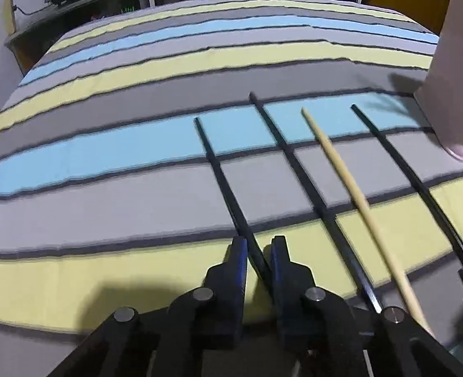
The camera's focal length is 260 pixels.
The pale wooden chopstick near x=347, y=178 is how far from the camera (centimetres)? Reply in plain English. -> The camera is 14.5 centimetres from the pale wooden chopstick near x=347, y=178.
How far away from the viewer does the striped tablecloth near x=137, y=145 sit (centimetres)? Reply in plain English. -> 17.4 centimetres, roughly.
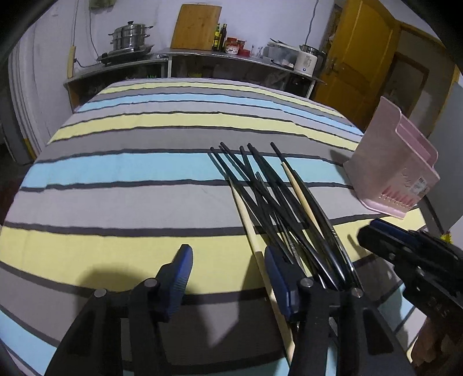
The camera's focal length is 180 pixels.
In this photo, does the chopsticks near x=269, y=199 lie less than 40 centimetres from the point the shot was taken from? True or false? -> true
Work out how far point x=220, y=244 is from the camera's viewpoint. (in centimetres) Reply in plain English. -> About 13.3 centimetres from the camera.
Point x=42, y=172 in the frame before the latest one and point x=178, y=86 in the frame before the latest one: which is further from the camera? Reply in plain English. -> Point x=178, y=86 in the frame before the latest one, it's more distant.
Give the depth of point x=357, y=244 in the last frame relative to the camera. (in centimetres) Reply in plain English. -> About 15.2 centimetres from the camera.
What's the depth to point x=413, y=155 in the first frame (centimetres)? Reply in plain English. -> Estimated at 15.4 centimetres.
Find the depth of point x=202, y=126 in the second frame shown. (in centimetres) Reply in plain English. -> The depth is 23.1 centimetres.
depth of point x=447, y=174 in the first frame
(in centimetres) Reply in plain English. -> Estimated at 14.2 centimetres.
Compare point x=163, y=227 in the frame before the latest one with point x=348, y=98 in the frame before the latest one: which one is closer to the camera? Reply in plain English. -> It's point x=163, y=227 in the frame before the latest one.
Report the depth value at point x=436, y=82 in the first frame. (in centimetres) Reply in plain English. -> About 16.3 centimetres from the camera.
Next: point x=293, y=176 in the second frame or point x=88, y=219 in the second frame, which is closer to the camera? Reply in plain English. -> Point x=88, y=219 in the second frame is closer to the camera.
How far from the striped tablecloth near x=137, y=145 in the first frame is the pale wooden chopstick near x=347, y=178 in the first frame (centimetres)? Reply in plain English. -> Approximately 14.3 centimetres.
